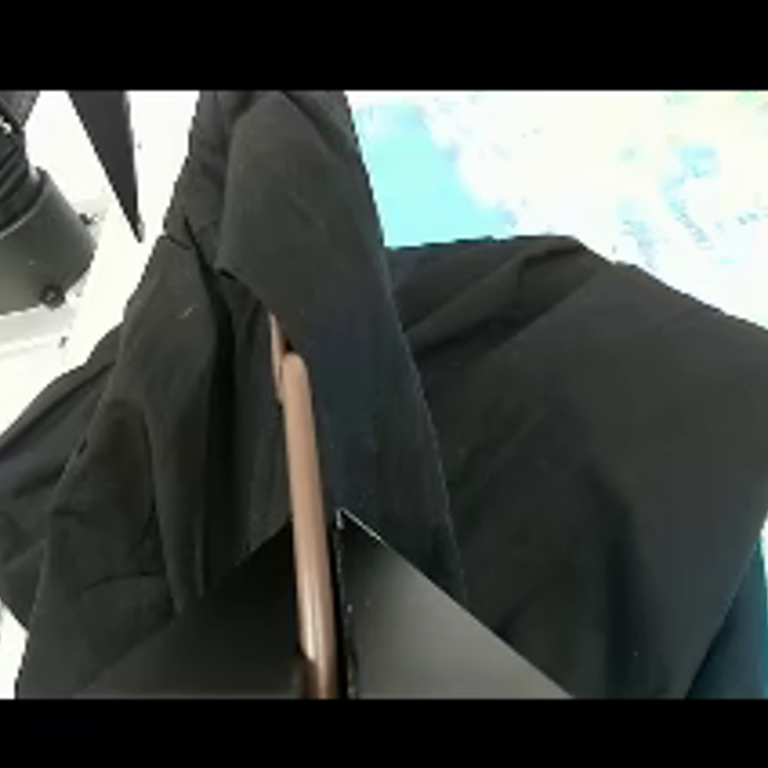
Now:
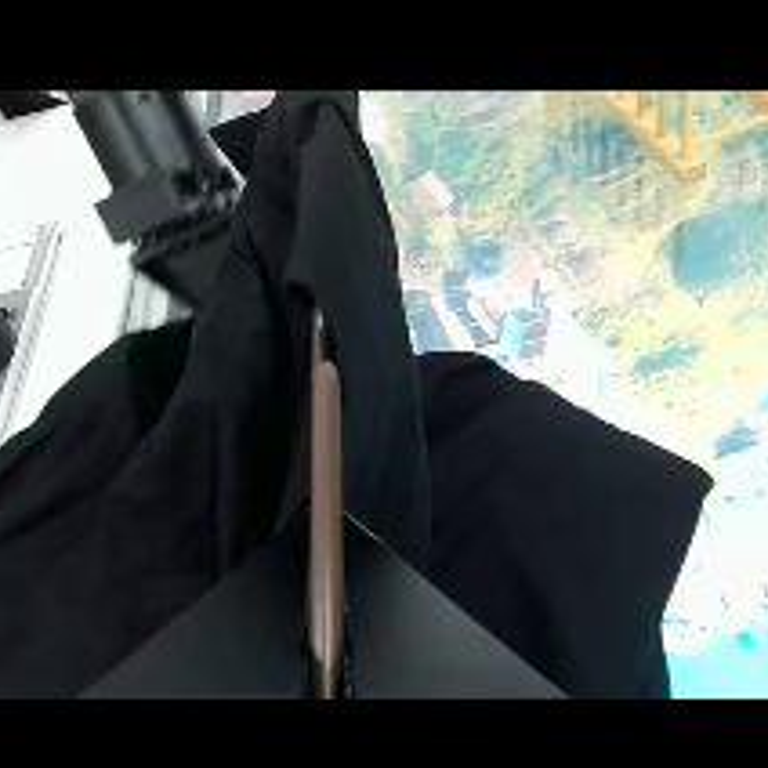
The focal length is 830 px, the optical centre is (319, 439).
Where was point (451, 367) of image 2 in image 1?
[532, 253]
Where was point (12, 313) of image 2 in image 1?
[92, 219]
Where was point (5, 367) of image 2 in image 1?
[85, 273]
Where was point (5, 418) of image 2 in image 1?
[84, 323]
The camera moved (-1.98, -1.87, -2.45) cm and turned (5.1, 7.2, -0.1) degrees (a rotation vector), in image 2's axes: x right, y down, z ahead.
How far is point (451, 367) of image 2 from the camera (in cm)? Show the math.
In image 1: (532, 253)
Lens distortion: small
With the camera's turn undone = (532, 253) rotated by (-5.1, -7.2, 0.1) degrees = (422, 333)
Disparity in y = 333 − 367 = -34 px
Pixels from centre = 333 − 439 = -106 px
Depth = (focal length × move down − pixels from centre × move ahead) / disparity = (830 × (-1.87) − (-106) × (-2.45)) / (-34) = (-1552.1 − 259.7) / (-34) = -1811.8 / (-34) = 53.3 cm
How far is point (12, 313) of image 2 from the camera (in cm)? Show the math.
In image 1: (92, 219)
Lens distortion: small
With the camera's turn undone = (92, 219) rotated by (-5.1, -7.2, 0.1) degrees = (-19, 288)
Disparity in x = -19 − 12 = -31 px
Pixels from centre = -19 − 319 = -338 px
Depth = (focal length × move right − pixels from centre × move ahead) / disparity = (830 × (-1.98) − (-338) × (-2.45)) / (-31) = (-1643.4 − 828.1) / (-31) = -2471.5 / (-31) = 79.7 cm
